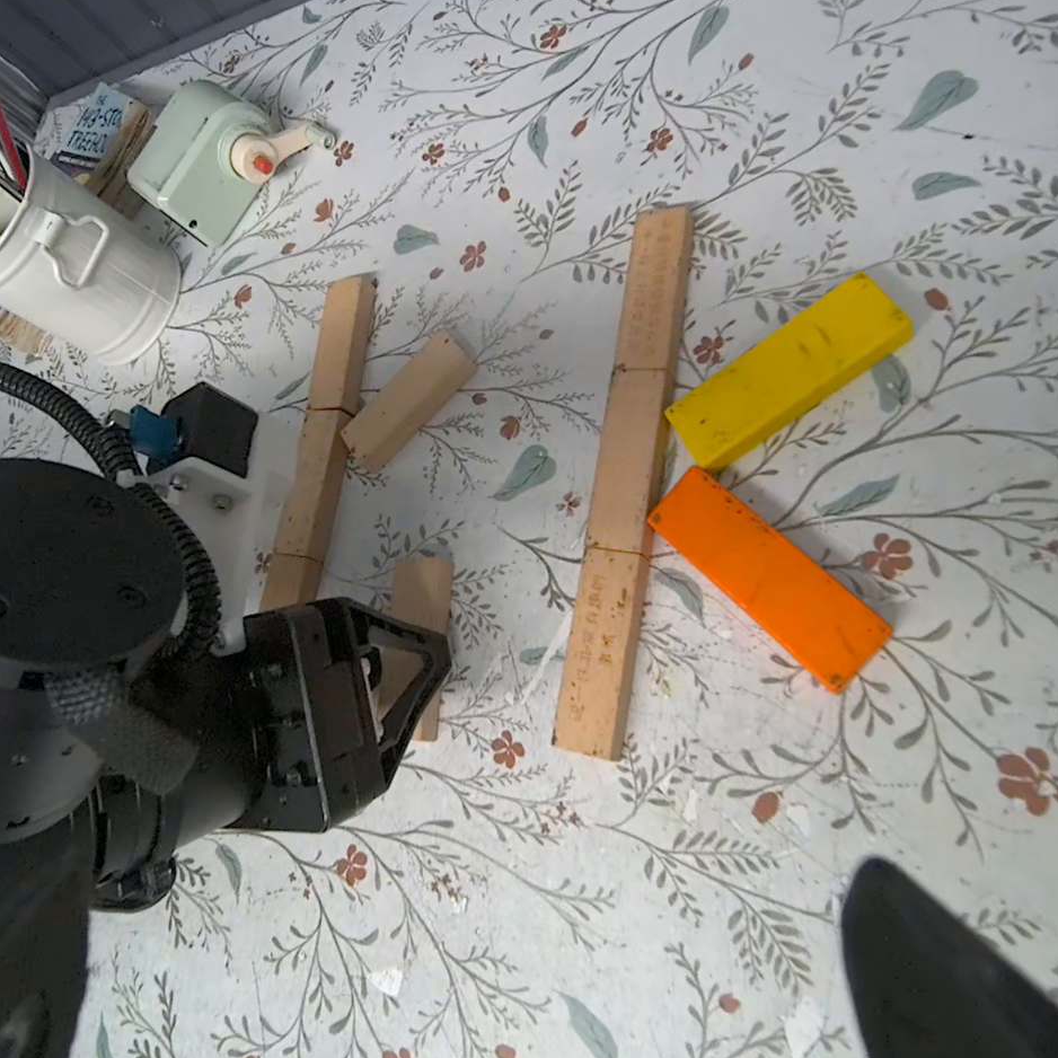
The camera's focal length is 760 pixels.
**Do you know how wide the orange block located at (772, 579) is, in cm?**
Something like 2.9cm.

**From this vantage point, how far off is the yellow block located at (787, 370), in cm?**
It's about 30.0cm away.

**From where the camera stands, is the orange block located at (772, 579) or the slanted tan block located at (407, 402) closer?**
Going with the orange block.

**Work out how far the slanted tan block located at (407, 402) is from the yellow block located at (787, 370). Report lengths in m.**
About 0.181m.

